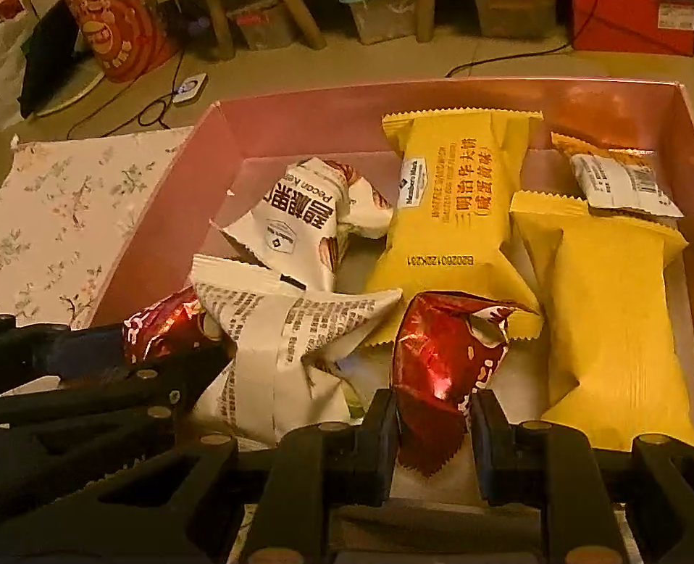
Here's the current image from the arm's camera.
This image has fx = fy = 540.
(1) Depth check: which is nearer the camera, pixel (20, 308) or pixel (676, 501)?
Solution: pixel (676, 501)
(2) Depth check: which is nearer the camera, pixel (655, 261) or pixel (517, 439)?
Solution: pixel (517, 439)
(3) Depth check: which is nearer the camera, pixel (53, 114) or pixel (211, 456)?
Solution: pixel (211, 456)
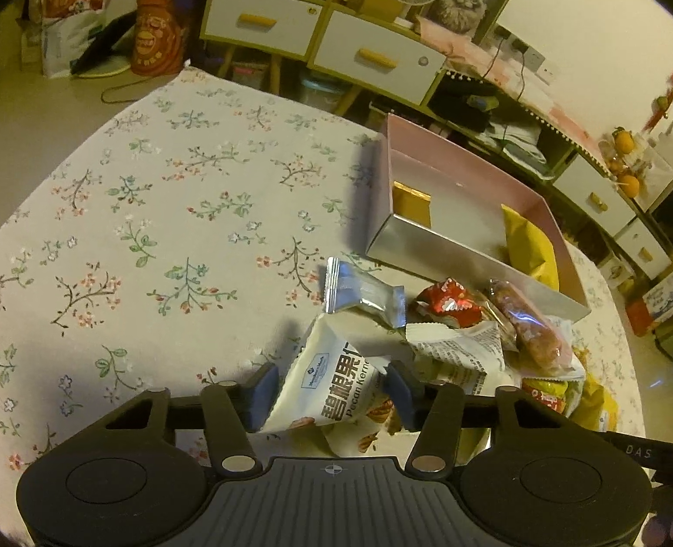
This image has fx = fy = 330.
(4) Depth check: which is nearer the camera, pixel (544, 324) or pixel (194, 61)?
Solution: pixel (544, 324)
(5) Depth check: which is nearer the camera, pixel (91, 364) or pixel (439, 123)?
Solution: pixel (91, 364)
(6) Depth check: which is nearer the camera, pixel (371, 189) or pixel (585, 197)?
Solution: pixel (371, 189)
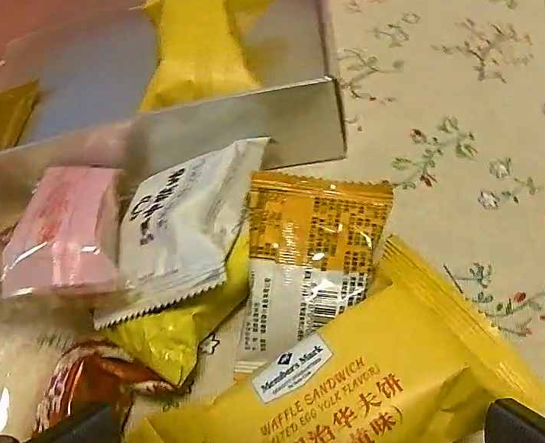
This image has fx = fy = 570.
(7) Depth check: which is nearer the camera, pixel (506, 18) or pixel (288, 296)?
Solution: pixel (288, 296)
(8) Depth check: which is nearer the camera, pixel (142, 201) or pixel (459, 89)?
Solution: pixel (142, 201)
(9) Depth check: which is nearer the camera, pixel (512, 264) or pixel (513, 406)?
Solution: pixel (513, 406)
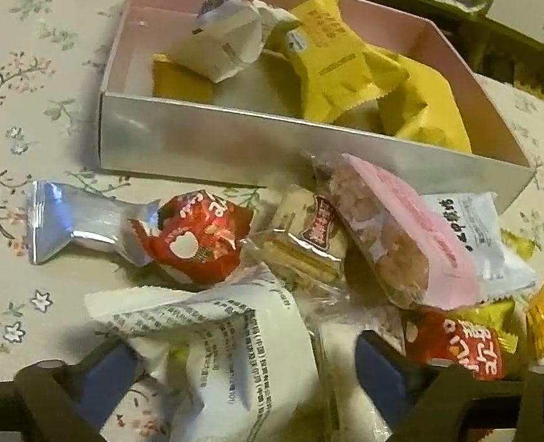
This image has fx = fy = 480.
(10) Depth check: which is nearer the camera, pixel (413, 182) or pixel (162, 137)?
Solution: pixel (162, 137)
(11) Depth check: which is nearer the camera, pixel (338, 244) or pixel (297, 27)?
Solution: pixel (338, 244)
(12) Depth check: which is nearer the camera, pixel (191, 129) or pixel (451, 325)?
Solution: pixel (451, 325)
